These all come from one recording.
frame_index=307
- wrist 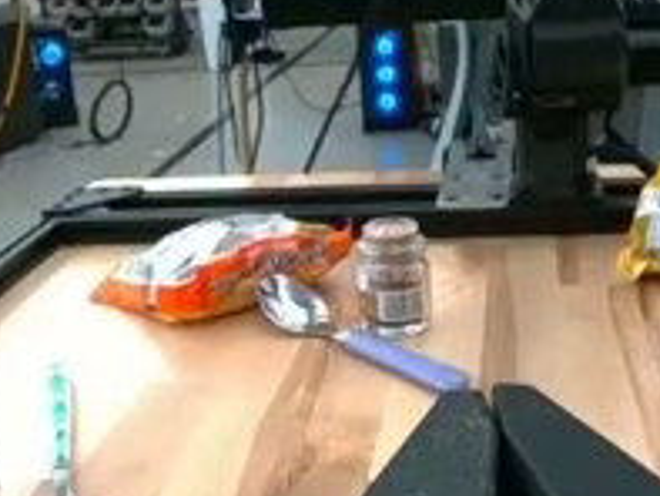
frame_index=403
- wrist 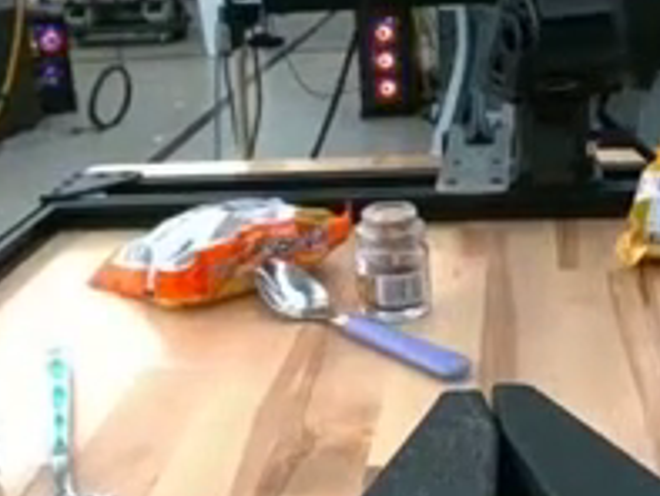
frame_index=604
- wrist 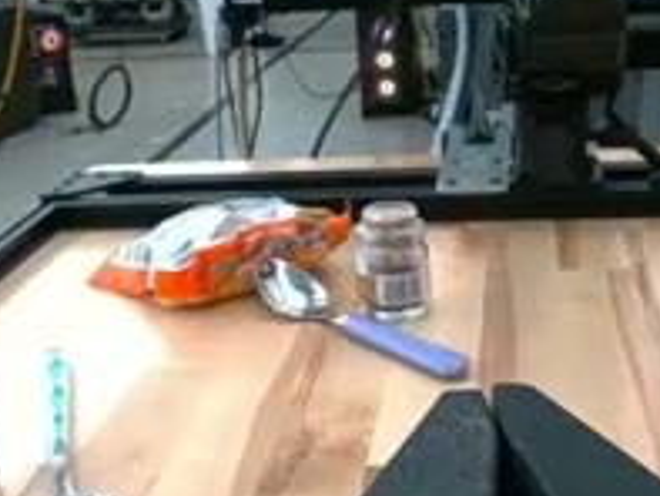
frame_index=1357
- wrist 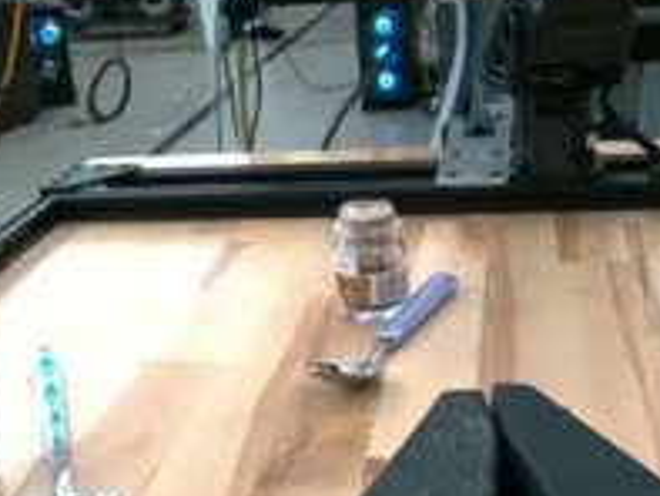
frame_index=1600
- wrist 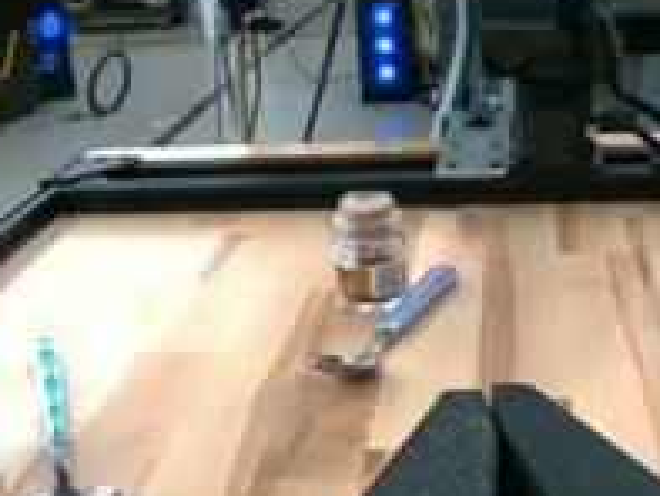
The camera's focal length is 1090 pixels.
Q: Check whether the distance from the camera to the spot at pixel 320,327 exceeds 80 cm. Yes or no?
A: no
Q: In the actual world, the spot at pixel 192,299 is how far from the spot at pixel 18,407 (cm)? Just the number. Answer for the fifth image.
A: 13.9
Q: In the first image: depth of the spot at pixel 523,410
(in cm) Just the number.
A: 9.8
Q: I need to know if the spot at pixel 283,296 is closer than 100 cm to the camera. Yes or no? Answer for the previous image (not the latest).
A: yes
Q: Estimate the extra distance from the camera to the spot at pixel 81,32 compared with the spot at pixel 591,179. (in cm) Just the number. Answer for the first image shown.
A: 440.9
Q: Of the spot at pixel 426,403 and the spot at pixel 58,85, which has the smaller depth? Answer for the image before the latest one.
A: spot at pixel 426,403
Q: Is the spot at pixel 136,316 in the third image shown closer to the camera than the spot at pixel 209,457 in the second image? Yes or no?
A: no
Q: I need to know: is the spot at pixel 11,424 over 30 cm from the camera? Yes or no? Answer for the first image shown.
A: yes
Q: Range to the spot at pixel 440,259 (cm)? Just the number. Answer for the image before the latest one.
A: 68.1
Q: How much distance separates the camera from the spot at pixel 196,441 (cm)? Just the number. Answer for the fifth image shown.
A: 48.4
